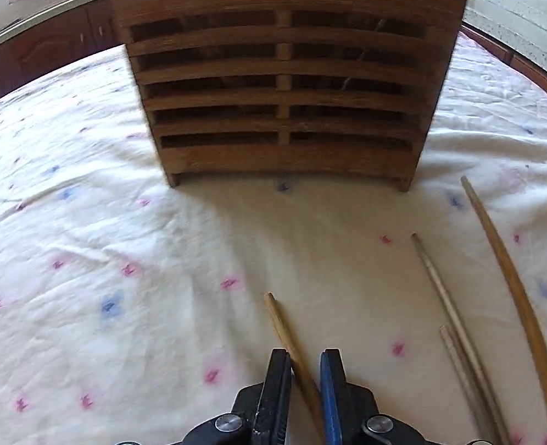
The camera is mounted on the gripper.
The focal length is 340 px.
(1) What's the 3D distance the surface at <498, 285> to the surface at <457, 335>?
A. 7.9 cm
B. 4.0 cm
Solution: B. 4.0 cm
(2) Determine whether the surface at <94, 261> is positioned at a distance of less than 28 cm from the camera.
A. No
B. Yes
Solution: B. Yes
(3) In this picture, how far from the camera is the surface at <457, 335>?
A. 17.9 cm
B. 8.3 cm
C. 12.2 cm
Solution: C. 12.2 cm
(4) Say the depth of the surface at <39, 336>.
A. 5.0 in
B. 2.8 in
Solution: A. 5.0 in
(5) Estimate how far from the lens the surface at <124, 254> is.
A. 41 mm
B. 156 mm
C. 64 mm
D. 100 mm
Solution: B. 156 mm
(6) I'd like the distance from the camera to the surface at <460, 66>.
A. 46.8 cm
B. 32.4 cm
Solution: B. 32.4 cm
